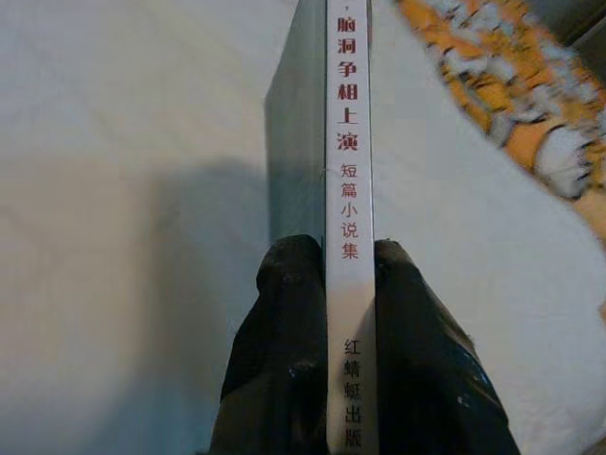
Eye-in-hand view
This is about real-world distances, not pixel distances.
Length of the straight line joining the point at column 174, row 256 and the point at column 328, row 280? about 175 mm
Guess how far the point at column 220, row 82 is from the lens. about 332 mm
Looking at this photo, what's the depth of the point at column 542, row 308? about 405 mm
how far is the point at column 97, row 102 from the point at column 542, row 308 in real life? about 444 mm
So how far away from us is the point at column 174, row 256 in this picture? about 229 mm
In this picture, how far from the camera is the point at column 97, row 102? about 260 mm
